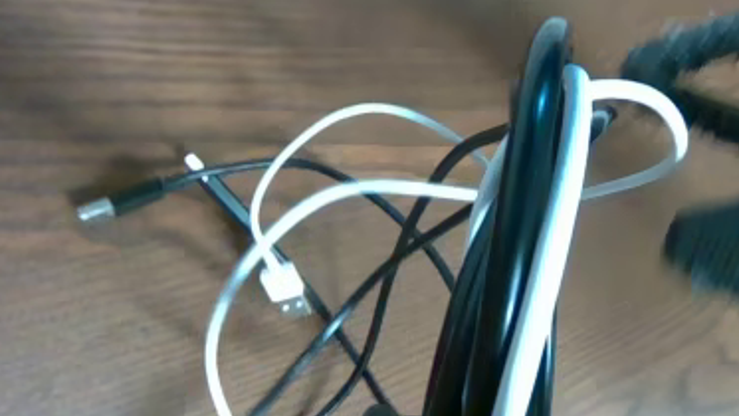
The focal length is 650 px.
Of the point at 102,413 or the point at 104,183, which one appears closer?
the point at 102,413

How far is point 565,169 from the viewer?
0.07 metres

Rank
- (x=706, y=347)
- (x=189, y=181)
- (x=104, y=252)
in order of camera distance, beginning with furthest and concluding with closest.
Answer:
(x=706, y=347), (x=189, y=181), (x=104, y=252)

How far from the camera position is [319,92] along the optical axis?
1.176 ft

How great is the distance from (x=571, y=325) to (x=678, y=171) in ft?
0.72

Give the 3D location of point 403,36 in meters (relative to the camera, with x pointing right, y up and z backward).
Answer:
(0.022, 0.107, -0.403)

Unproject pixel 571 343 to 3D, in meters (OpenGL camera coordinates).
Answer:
(0.136, -0.091, -0.420)

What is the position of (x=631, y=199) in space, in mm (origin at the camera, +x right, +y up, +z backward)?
(211, 7, -498)

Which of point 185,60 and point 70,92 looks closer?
point 70,92

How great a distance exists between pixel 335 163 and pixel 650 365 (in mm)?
290

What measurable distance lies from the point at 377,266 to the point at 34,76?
18.0 cm

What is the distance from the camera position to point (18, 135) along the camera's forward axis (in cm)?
27.3

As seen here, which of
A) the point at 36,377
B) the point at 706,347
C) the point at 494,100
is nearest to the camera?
the point at 36,377

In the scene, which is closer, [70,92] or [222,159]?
[70,92]

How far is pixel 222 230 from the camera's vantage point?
309 millimetres

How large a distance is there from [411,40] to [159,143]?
17.6cm

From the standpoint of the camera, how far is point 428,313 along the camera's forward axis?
14.23 inches

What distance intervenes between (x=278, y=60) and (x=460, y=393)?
0.971 feet

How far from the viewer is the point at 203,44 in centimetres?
32.8

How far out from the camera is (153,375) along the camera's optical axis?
0.909 feet

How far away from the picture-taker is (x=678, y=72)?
0.544ft

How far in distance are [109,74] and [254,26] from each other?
0.08 m

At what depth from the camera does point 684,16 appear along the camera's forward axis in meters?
0.63
